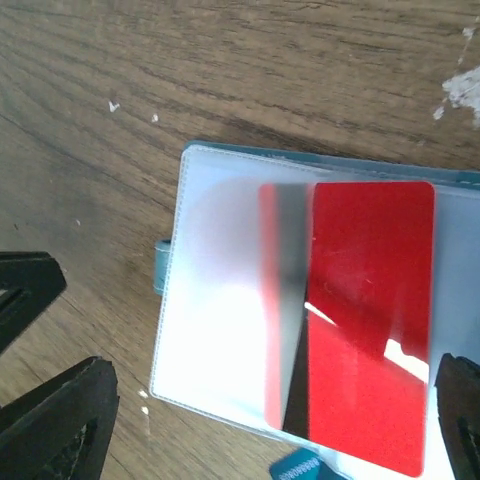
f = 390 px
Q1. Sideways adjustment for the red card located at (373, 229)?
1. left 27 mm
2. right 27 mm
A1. 2

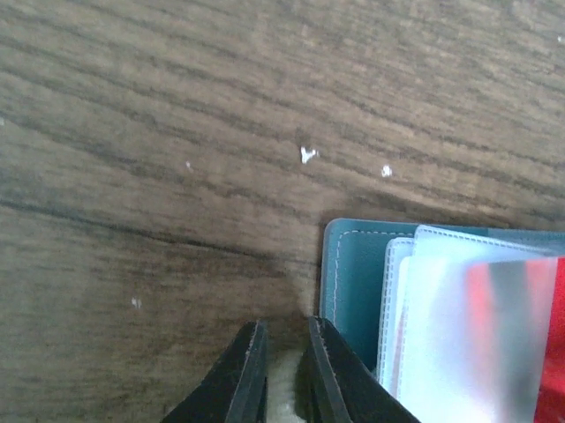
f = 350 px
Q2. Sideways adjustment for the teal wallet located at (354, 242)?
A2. Right 20 mm.

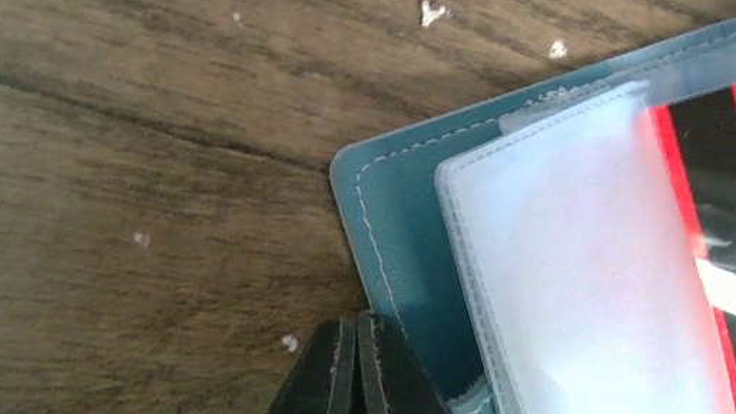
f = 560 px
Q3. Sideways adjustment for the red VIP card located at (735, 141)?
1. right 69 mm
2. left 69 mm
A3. 1

